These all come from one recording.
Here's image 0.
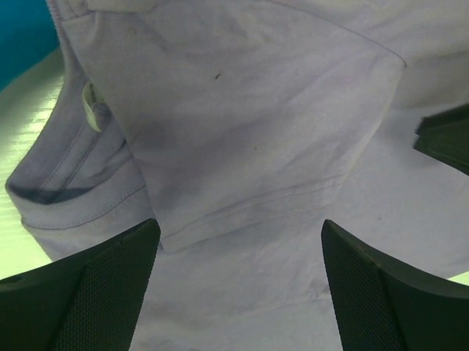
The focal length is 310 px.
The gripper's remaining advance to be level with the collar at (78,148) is 0.044 m.
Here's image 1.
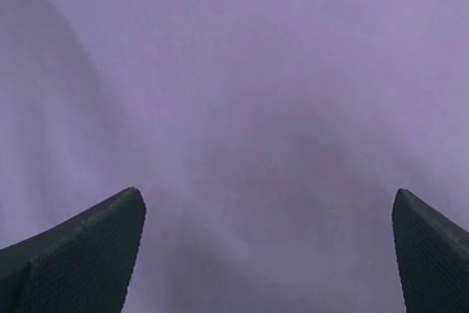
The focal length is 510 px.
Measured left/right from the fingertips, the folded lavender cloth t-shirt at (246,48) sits 0.010 m left.
